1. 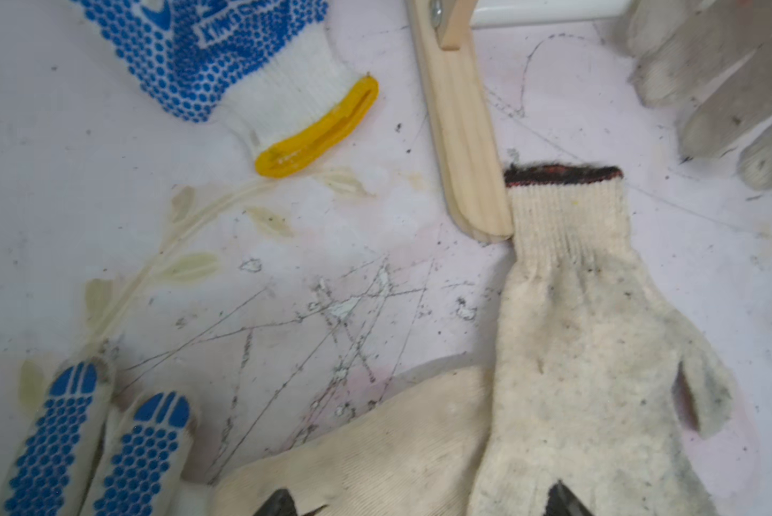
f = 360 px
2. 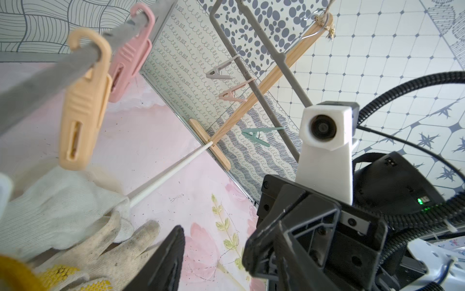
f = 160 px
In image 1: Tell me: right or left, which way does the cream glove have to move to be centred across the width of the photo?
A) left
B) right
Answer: A
